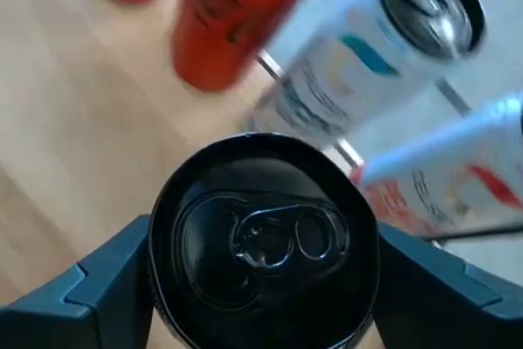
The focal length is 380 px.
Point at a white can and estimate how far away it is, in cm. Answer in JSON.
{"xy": [378, 53], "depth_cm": 15.7}
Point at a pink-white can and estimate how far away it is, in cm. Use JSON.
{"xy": [501, 170], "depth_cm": 16.2}
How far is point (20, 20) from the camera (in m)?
0.27
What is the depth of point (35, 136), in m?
0.25
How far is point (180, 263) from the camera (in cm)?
9.0
